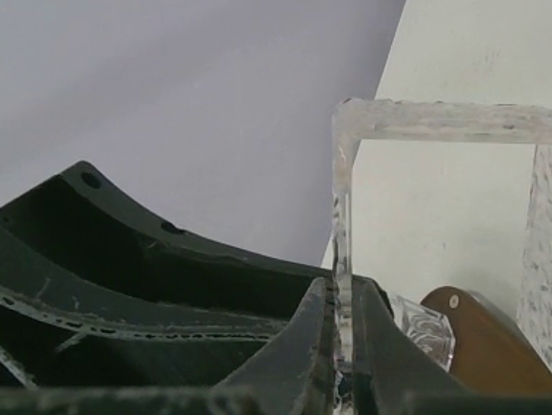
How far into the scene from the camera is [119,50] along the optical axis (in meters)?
0.82

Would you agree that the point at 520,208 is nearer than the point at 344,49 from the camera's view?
Yes

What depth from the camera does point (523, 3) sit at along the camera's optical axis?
1.791ft

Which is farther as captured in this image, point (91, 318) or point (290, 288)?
point (290, 288)

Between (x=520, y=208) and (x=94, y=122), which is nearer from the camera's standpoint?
(x=520, y=208)

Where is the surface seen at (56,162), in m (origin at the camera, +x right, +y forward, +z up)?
(-0.291, 0.808, 0.060)

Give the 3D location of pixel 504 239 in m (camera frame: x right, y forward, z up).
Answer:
(0.196, 0.469, -0.028)

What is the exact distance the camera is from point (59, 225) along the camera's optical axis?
200mm

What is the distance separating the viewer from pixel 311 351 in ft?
0.31

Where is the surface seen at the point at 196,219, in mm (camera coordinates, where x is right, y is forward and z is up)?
(-114, 864, -18)

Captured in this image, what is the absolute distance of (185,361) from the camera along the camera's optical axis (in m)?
0.16

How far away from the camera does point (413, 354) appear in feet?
0.30

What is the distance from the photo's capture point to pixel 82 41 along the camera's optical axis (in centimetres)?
80.3

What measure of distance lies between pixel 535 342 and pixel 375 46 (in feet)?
2.53

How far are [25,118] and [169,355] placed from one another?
2.350 feet

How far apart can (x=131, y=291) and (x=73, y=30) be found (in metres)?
0.69

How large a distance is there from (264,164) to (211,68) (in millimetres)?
159

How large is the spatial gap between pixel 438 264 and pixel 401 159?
183mm

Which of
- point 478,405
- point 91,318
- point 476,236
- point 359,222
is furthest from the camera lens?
point 359,222

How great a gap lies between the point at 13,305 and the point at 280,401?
0.342ft

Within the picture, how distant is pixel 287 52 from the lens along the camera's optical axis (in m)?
0.88

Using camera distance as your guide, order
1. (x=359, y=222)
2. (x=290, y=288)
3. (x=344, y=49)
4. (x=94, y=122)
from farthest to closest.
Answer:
(x=344, y=49), (x=94, y=122), (x=359, y=222), (x=290, y=288)

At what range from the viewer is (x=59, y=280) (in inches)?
6.50
